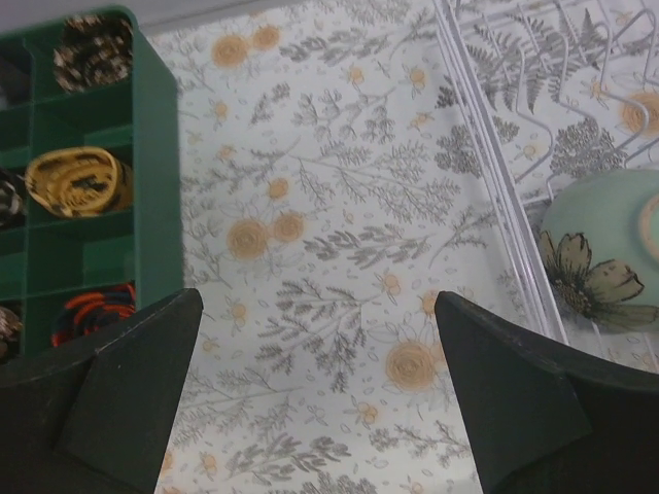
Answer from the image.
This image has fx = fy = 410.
What's the horizontal offset of the mint green bowl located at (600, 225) from the tool tip in this view? Answer in a sentence. Lining my fingers up with the mint green bowl takes a sideways move of 18.1 cm right.
How far would the fingers have to move in a straight line to touch the rack located at (531, 62)? Answer in a sentence. Measured at the fingertips, my distance to the rack located at (531, 62) is 33.9 cm.
Would the mint green bowl remain out ahead of the end effector after it moves 16 cm forward? No
